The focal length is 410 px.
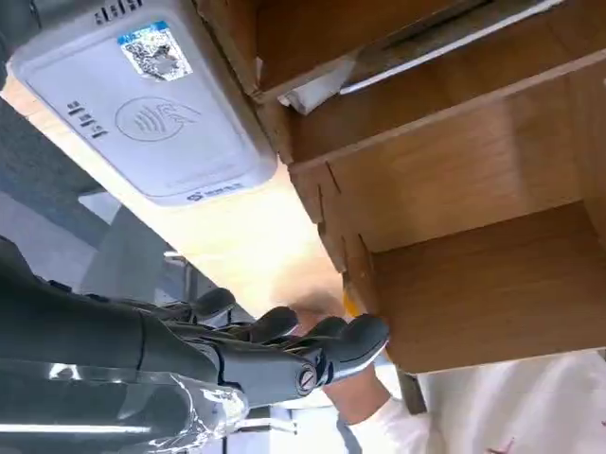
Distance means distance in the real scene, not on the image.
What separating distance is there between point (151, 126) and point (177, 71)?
0.035 m

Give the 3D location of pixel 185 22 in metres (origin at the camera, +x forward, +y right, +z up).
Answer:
(0.150, -0.044, 0.077)

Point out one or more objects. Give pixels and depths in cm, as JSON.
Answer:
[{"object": "white card sensor", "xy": [148, 105], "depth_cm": 18.0}]

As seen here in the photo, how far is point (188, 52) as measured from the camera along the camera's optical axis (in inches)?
6.30

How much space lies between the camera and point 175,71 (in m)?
0.167

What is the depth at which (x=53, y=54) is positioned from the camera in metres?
0.153

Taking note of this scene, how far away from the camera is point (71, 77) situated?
0.163m

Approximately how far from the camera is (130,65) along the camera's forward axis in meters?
0.162

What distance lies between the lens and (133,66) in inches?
6.40

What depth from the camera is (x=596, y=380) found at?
0.713 m

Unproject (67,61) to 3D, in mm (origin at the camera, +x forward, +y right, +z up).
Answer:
(156, -95, 67)

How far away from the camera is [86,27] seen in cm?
14.6
